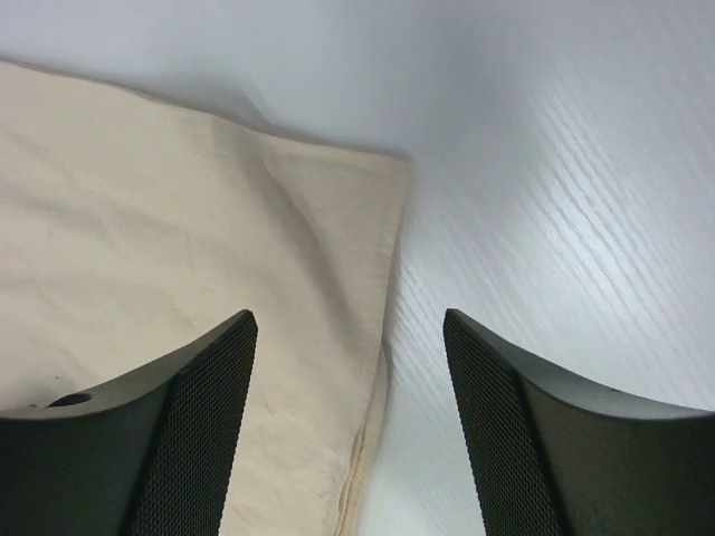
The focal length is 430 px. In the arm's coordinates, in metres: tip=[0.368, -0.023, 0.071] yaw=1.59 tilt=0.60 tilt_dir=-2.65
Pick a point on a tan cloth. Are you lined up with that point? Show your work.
Tan cloth: pixel (154, 218)
Going straight down, the gripper lands at: (391, 265)
Gap right in the picture ≈ -0.134 m
Gap up in the picture ≈ 0.015 m
Picture right, in the arm's axes = (cos(yaw), sin(yaw)) = (cos(1.59), sin(1.59)) = (-0.019, 1.000)
Picture up, in the arm's axes = (-sin(yaw), cos(yaw)) = (-1.000, -0.019)
Move = gap right × picture right + gap up × picture up = -0.134 × (-0.019, 1.000) + 0.015 × (-1.000, -0.019) = (-0.012, -0.134) m
Target = tip + move = (0.368, -0.023) + (-0.012, -0.134) = (0.356, -0.157) m
Length of the move = √((-0.012)² + (-0.134)²) = 0.135 m
Lined up (within 0.02 m)? 0.135 ≥ 0.02, so no
